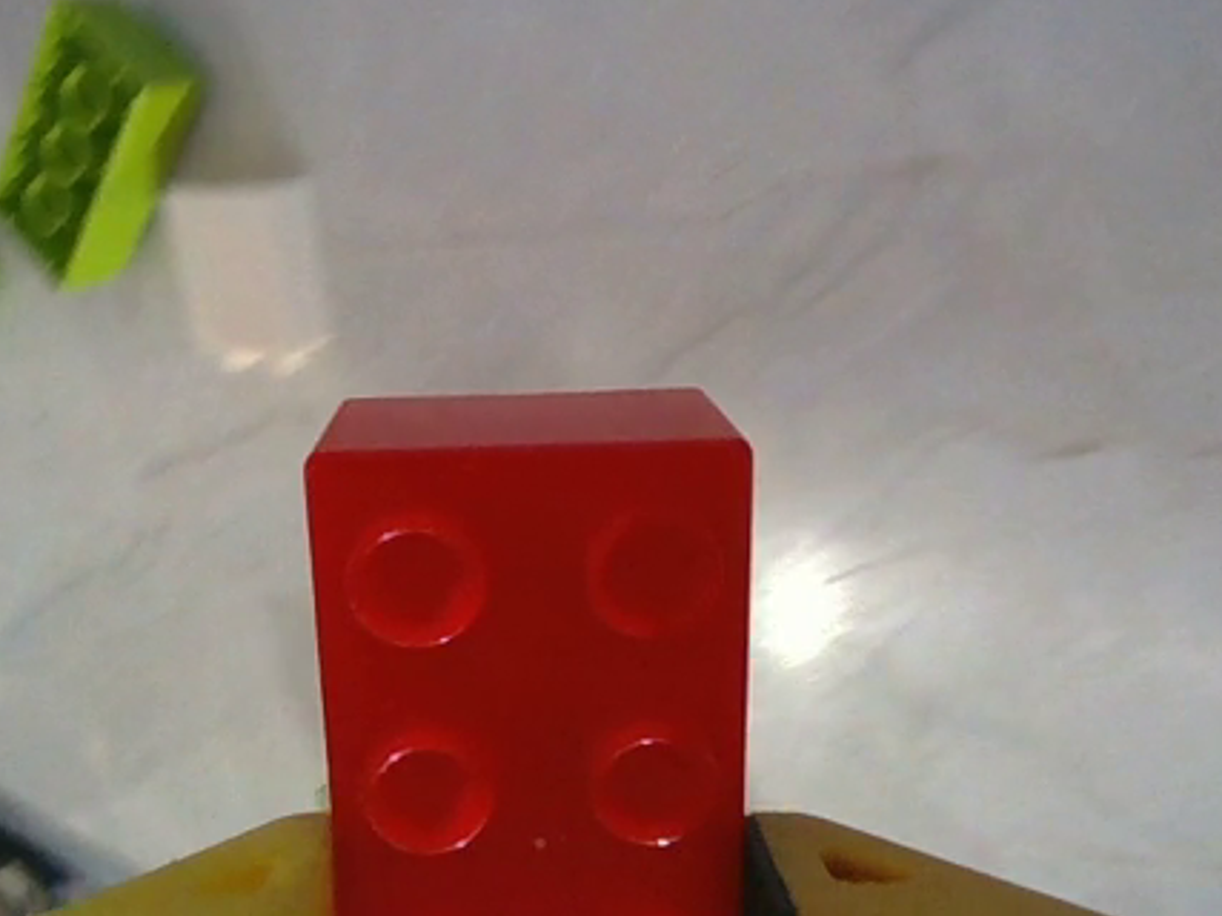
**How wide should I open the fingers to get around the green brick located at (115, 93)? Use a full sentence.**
The true width of the green brick located at (115, 93) is 3.9 cm.

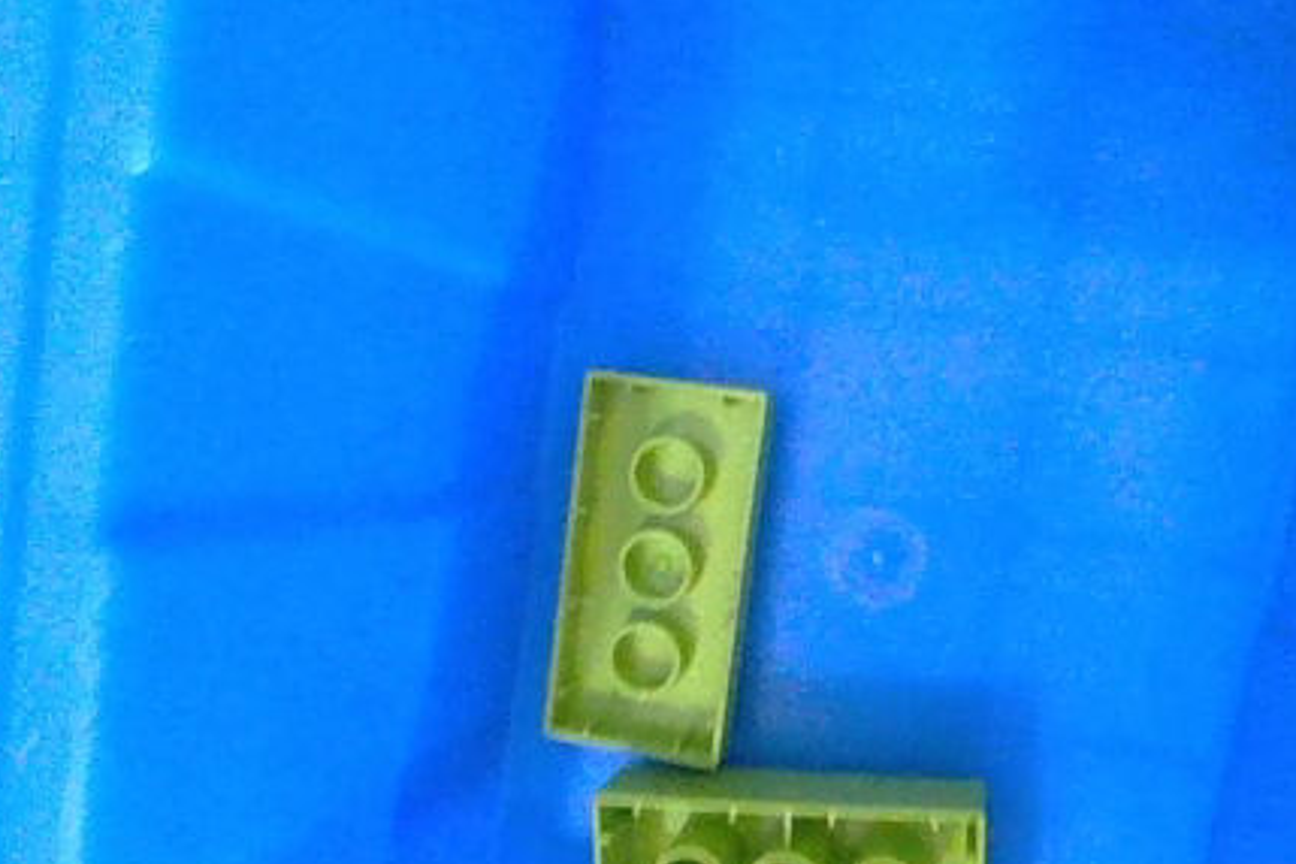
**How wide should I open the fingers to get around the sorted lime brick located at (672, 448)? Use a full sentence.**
The true width of the sorted lime brick located at (672, 448) is 3.2 cm.

